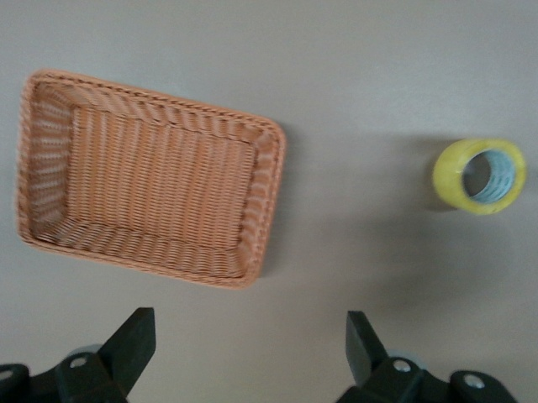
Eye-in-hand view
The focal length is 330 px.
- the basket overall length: 34.5 cm
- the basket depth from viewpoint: 44.7 cm
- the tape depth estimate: 47.7 cm
